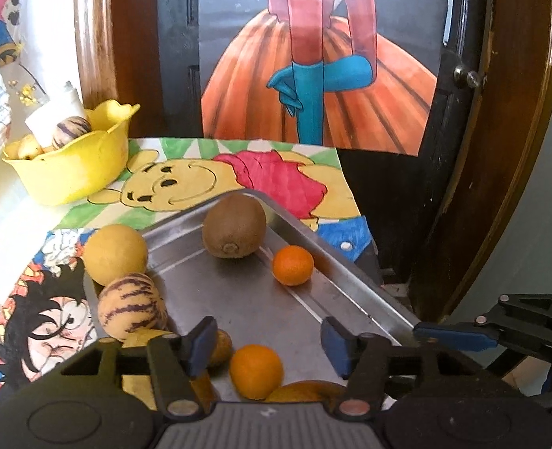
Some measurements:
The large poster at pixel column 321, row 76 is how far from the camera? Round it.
Approximately 63 centimeters
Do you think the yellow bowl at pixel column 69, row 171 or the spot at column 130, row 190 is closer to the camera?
The yellow bowl at pixel column 69, row 171
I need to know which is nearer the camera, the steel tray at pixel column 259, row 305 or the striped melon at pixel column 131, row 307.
The striped melon
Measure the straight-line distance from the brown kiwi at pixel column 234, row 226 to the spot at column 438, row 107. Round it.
Approximately 73 centimeters
